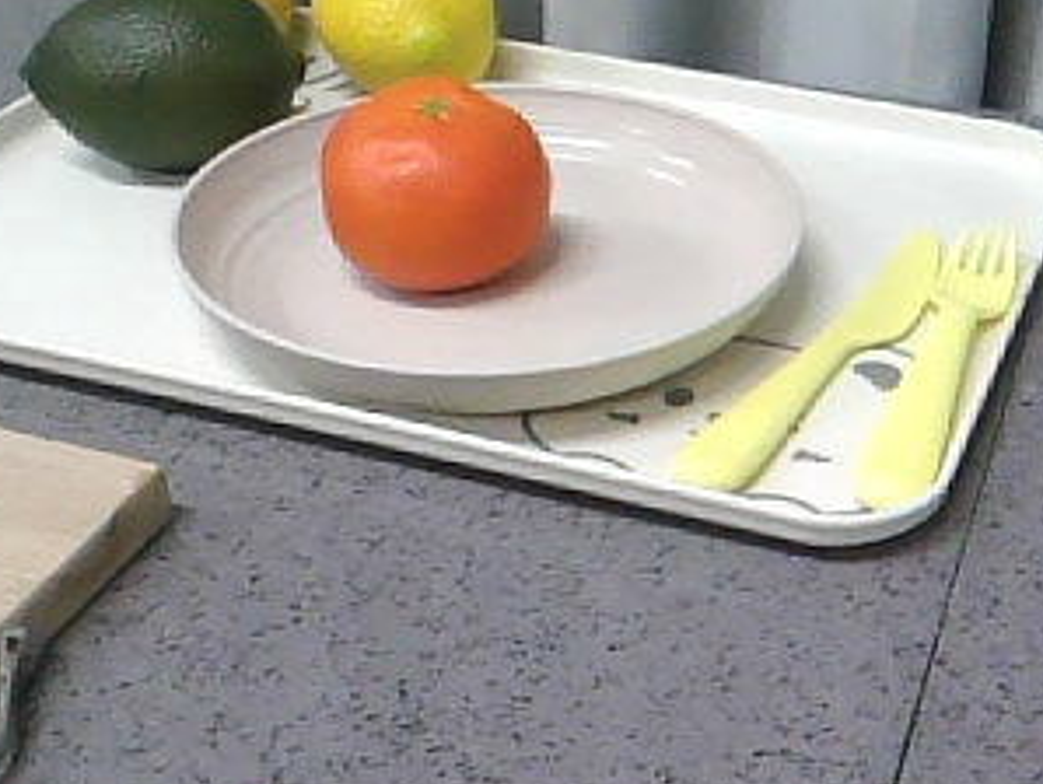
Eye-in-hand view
Teleop here, how wide is the orange located at [432, 169] so I can set the jaws?
Answer: 6.9 cm
How far from the camera would you say the tray located at [12, 250] is?
Answer: 57.2 cm
